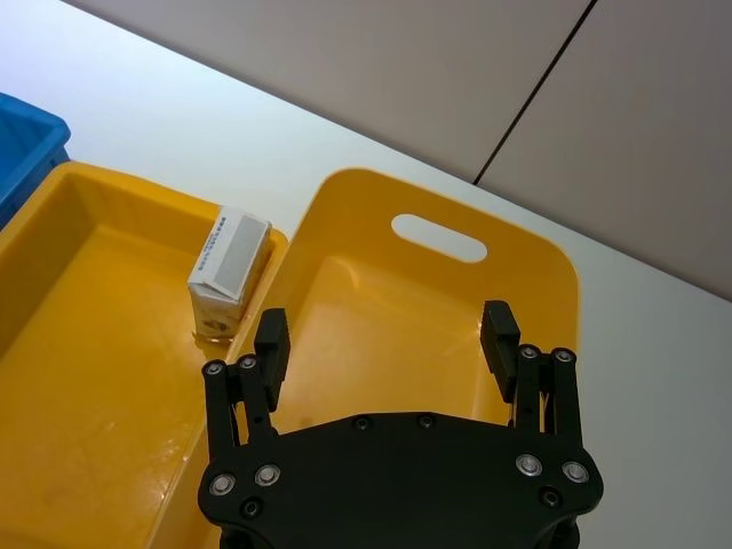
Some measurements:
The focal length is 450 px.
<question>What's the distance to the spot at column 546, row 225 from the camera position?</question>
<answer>That's 47.9 centimetres.</answer>
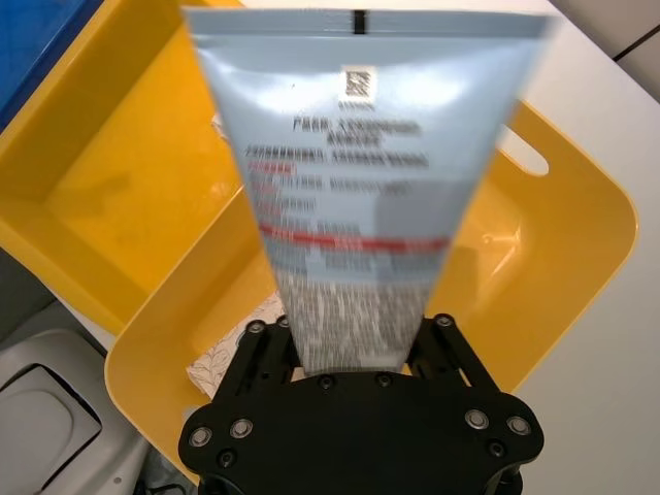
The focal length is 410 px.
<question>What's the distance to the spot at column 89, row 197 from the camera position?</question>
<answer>That's 36.4 centimetres.</answer>
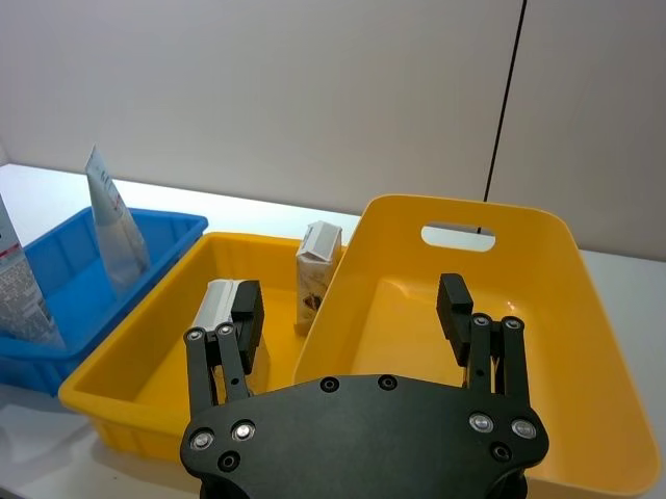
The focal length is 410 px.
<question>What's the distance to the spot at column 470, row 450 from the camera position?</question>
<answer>That's 10.0 centimetres.</answer>
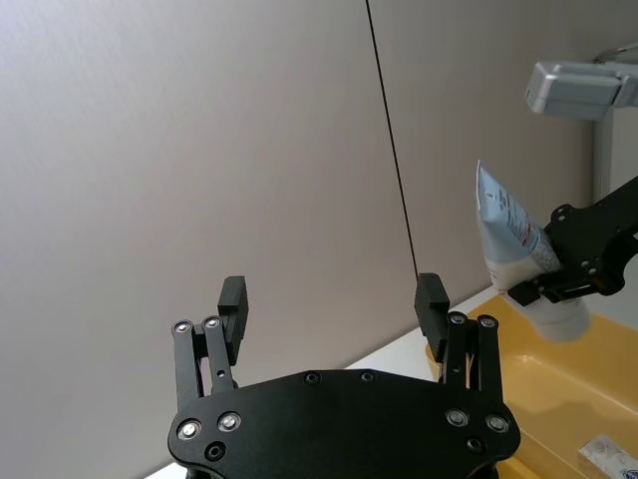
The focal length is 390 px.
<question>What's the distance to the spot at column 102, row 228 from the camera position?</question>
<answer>That's 41.8 centimetres.</answer>
